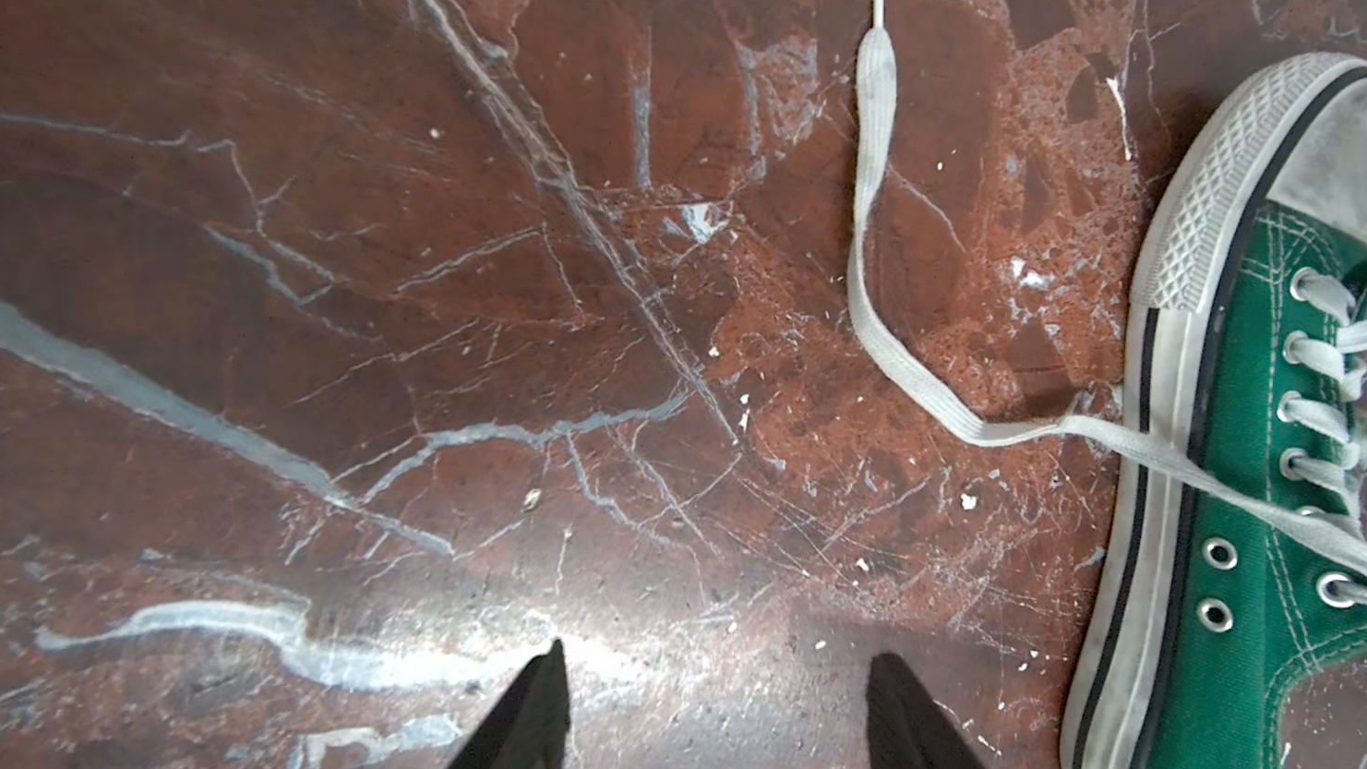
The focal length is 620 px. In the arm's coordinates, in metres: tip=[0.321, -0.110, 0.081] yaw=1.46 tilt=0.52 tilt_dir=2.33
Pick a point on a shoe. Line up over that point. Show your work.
Shoe: pixel (1251, 586)
Where the gripper would land: (610, 523)
Gap right in the image ~ 0.183 m
Gap up in the image ~ -0.027 m
Image right, in the arm's axes = (cos(yaw), sin(yaw)) = (cos(1.46), sin(1.46)) = (0.111, 0.994)
Image up, in the arm's axes = (-sin(yaw), cos(yaw)) = (-0.994, 0.111)
Move = gap right * image right + gap up * image up = 0.183 * (0.111, 0.994) + (-0.027) * (-0.994, 0.111) = (0.047, 0.179) m
Target = tip + move = (0.321, -0.110) + (0.047, 0.179) = (0.368, 0.069) m
Distance to move = sqrt(0.047**2 + 0.179**2) = 0.185 m
Lined up to begin with (within 0.02 m)? 0.185 >= 0.02, so no
